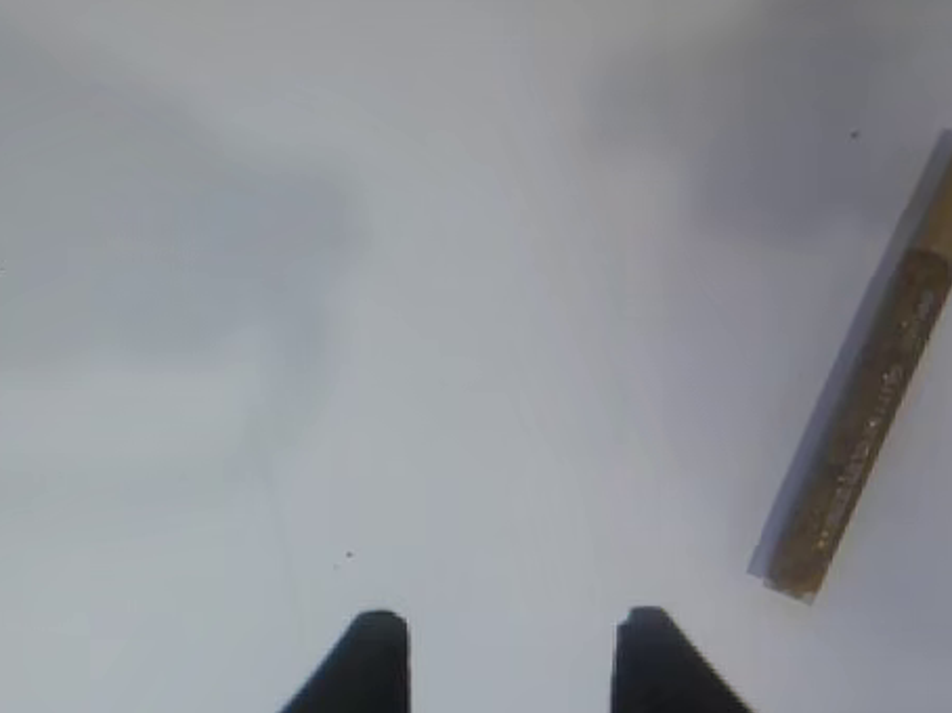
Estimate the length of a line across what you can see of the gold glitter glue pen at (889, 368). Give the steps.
Actual size ≈ 1.5 cm
Opposite edges: (857, 354), (911, 377)
Size in the image = √((911 − 857)² + (377 − 354)²) = 59 px
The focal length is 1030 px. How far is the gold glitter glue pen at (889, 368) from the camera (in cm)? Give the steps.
Distance = focal length × actual size ÷ size in the image = 1030 × 1.5 ÷ 59 = 26.2 cm
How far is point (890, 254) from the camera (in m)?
0.280
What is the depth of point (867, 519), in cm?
28.8
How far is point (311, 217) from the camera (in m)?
0.263
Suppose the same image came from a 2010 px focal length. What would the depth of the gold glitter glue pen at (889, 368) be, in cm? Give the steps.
Distance = focal length × actual size ÷ size in the image = 2010 × 1.5 ÷ 59 = 51.1 cm
